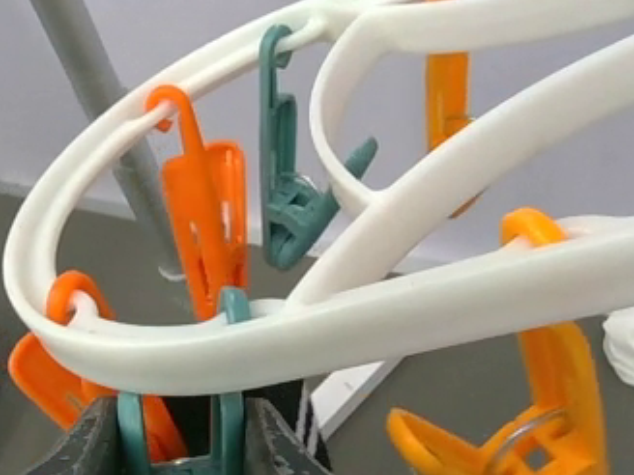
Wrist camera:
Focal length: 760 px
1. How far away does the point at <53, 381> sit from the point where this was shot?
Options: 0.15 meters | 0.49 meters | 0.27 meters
0.15 meters
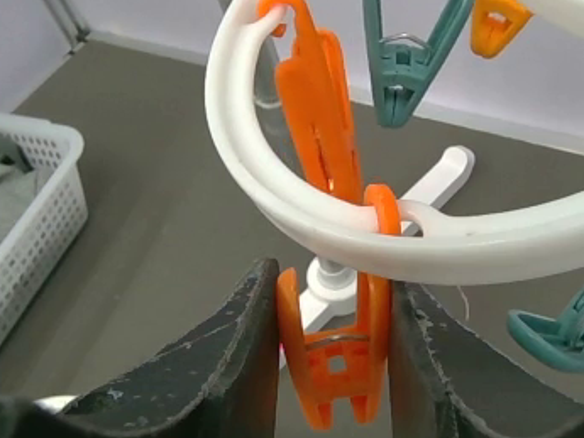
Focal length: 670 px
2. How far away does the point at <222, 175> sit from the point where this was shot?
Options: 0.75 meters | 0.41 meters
0.75 meters
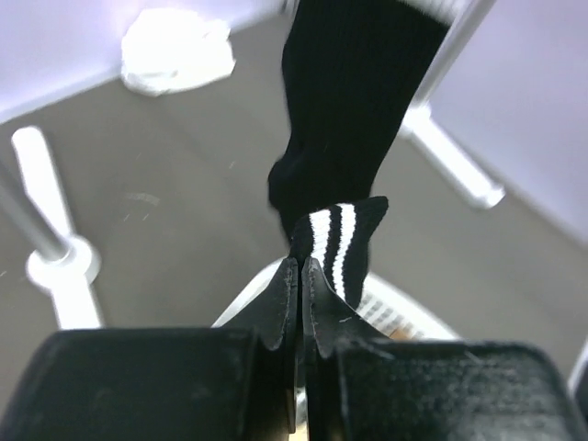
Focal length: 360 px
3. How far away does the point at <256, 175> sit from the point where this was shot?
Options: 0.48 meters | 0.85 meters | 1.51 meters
0.48 meters
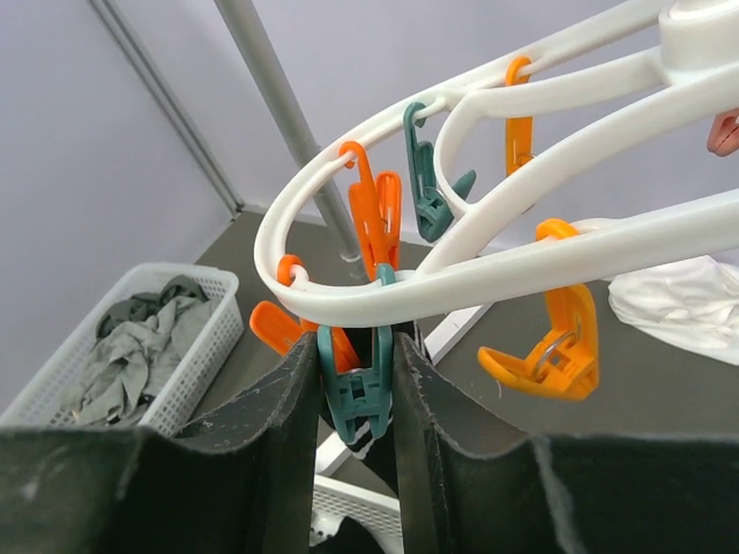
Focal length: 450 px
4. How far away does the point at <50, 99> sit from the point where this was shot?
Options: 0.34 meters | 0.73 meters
0.73 meters
